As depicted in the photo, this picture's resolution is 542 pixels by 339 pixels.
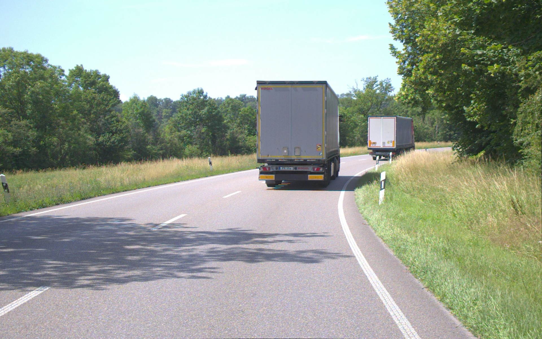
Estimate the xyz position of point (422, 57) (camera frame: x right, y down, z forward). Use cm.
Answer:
(507, -358, 3204)

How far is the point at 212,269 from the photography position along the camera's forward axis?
12438 millimetres

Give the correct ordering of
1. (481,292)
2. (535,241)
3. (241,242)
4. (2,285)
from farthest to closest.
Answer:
1. (241,242)
2. (535,241)
3. (2,285)
4. (481,292)

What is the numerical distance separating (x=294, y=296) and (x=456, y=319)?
187 cm

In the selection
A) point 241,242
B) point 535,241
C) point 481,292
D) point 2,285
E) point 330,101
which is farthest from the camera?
point 330,101

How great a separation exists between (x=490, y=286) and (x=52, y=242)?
823 cm

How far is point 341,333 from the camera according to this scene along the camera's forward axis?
8.19 m

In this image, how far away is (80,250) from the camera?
1459 cm

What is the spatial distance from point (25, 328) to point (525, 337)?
411 centimetres

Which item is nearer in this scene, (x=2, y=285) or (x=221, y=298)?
(x=221, y=298)

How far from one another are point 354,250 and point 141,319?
652 cm

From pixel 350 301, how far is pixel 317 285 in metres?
1.17

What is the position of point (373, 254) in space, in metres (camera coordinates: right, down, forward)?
(1.54, 1.30, 14.31)

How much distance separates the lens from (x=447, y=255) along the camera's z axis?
12.2 metres

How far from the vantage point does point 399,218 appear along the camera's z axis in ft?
62.3

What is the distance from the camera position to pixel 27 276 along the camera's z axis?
1156 cm

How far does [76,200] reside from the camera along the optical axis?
1093 inches

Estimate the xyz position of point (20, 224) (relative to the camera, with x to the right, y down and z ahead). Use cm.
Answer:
(-504, 117, 1962)

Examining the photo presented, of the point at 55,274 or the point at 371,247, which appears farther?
the point at 371,247

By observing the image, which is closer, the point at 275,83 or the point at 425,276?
the point at 425,276

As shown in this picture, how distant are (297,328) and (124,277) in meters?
3.69

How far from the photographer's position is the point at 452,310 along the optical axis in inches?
367

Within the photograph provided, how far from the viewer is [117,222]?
20.0 meters
